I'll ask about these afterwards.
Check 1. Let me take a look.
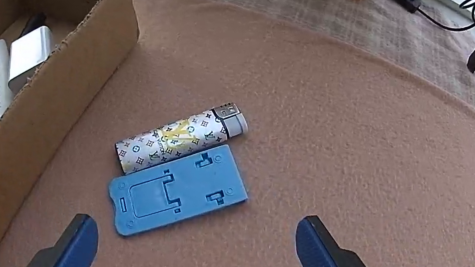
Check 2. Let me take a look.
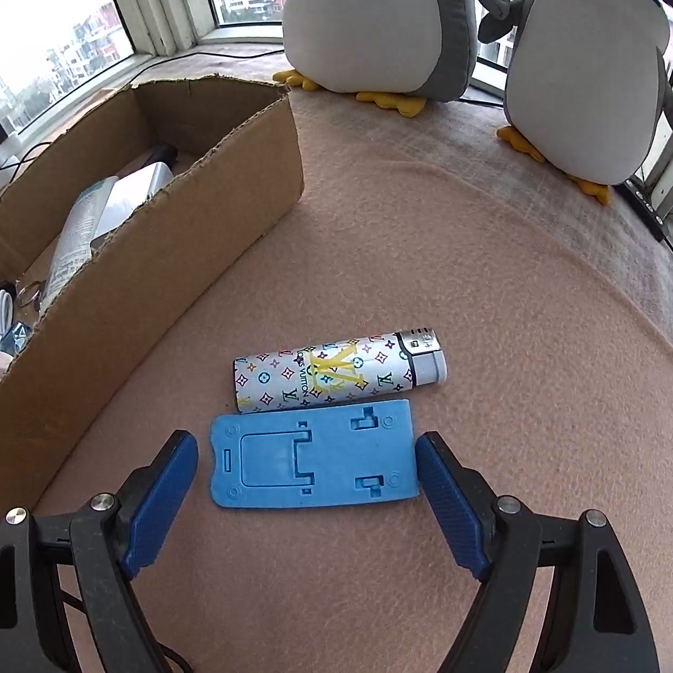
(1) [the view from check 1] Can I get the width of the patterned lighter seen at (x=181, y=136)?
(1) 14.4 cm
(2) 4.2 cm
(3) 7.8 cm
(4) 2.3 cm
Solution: 4
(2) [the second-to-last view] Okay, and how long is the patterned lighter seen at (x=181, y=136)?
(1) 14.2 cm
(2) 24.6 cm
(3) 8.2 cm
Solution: 3
